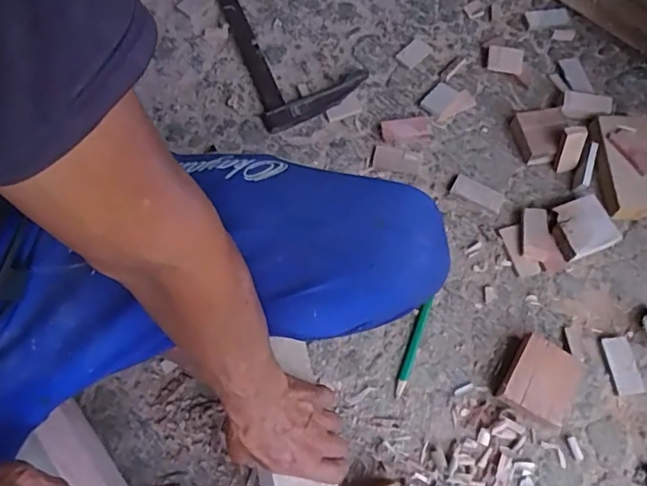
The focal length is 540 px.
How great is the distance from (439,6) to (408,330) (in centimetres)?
54.8

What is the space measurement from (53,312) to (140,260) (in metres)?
0.167

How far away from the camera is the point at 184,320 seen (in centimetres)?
34.6

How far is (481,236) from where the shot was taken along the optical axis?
0.743m

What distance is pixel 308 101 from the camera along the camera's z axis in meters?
0.807

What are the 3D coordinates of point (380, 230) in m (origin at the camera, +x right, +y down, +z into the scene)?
(0.041, -0.009, 0.388)

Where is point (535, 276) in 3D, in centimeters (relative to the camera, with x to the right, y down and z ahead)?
(28.1, 4.4, 71.6)

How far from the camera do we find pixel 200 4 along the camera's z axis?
2.905 feet

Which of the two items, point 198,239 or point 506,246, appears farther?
point 506,246

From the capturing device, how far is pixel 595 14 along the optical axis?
2.891 feet

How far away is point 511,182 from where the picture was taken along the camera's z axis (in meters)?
0.778

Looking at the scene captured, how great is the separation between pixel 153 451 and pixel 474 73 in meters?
0.703

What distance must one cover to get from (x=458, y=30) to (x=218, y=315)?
0.722m

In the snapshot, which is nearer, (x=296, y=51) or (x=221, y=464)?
(x=221, y=464)

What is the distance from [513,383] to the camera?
0.632 metres

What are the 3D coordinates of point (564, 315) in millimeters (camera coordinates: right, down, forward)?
(314, 94, 704)

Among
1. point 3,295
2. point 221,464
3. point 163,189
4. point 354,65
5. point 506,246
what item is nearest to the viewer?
point 163,189

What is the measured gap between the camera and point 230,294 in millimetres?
340

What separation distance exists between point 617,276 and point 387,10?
1.785ft

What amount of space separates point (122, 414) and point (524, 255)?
0.547 m

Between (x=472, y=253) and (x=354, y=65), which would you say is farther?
(x=354, y=65)

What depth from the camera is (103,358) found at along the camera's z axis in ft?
1.417

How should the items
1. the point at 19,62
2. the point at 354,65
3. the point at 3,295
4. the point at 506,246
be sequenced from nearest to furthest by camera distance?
the point at 19,62 → the point at 3,295 → the point at 506,246 → the point at 354,65
